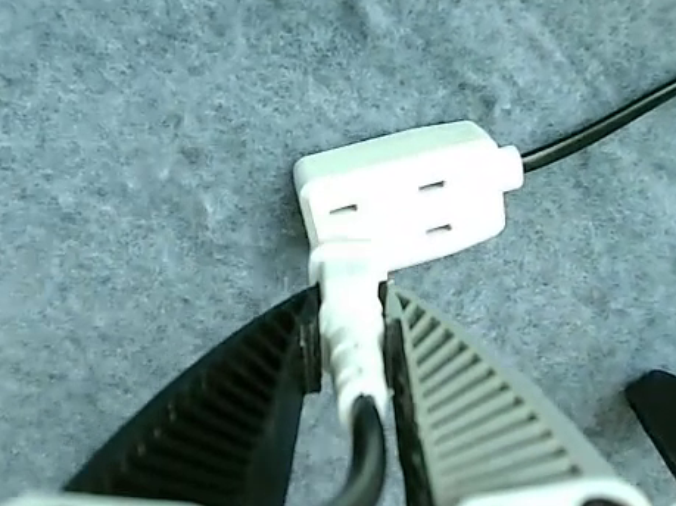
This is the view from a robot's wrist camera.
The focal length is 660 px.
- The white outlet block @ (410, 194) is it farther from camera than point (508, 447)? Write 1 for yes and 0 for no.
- 1
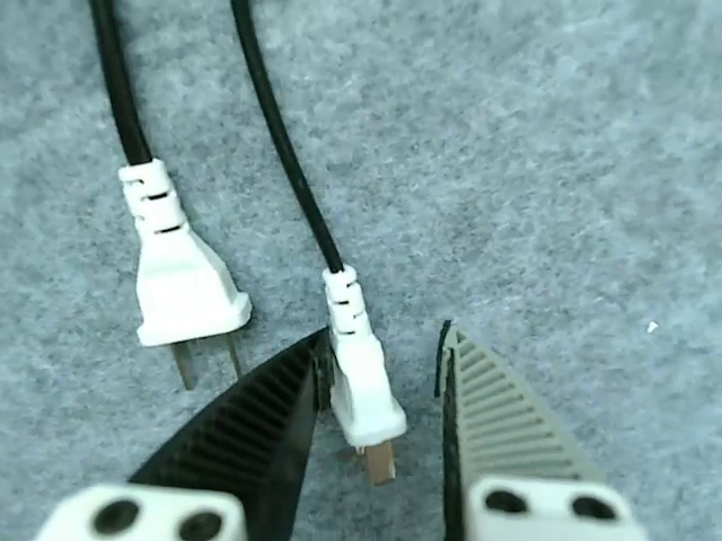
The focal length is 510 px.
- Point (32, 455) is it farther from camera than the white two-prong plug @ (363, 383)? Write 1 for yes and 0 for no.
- 1
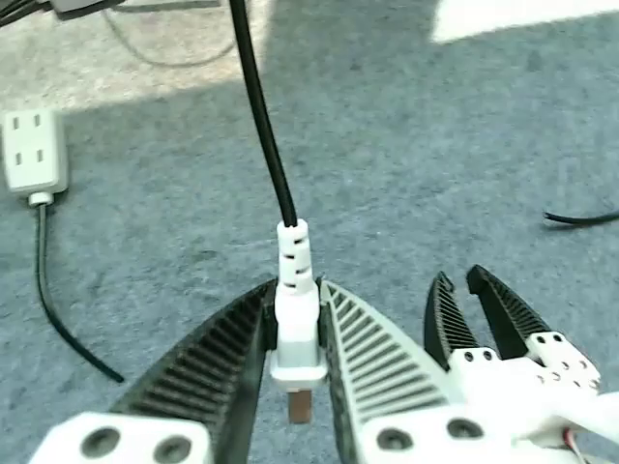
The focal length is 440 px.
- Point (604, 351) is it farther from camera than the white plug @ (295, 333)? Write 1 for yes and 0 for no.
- 1
